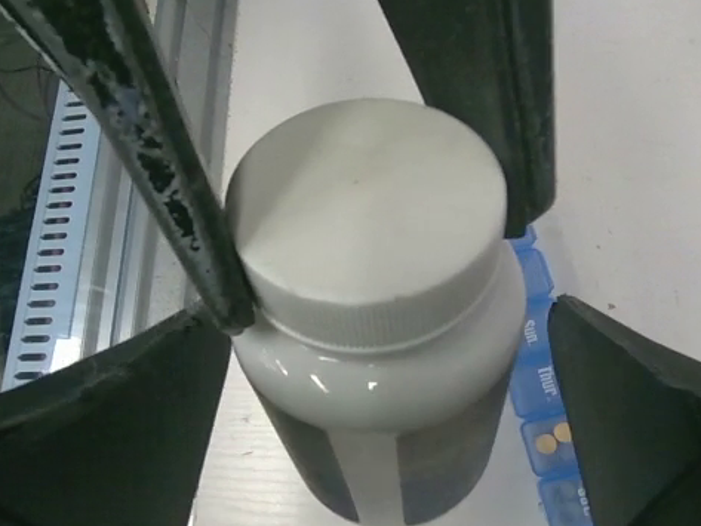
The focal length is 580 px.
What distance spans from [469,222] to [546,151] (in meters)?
0.018

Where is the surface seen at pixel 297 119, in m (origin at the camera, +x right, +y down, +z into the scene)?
(-0.008, -0.022, 0.089)

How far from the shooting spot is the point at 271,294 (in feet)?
0.242

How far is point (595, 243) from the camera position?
1.060 feet

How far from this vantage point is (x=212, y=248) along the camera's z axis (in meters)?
0.072

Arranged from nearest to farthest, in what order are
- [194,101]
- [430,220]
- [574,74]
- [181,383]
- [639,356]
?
[430,220], [639,356], [181,383], [574,74], [194,101]

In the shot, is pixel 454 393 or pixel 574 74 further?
pixel 574 74

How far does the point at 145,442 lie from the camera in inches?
4.22

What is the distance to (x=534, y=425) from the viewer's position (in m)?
0.285

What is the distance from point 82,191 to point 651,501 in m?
0.387

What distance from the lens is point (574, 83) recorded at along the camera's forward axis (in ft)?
1.156

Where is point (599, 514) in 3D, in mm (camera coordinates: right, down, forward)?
(51, 52, 116)

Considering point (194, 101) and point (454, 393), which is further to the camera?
point (194, 101)

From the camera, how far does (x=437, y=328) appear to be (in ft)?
0.250

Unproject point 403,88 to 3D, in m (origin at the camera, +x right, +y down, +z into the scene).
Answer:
(0.035, -0.114, 0.371)

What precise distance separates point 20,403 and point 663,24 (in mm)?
406

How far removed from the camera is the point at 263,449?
325 millimetres

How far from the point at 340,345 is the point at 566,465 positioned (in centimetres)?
24.5

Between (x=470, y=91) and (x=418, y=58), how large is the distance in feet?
0.063

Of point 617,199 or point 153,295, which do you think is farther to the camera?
point 153,295

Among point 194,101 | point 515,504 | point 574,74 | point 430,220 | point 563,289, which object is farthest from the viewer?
point 194,101

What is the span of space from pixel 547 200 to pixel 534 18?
2.7cm

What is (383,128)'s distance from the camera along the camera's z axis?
0.086 m
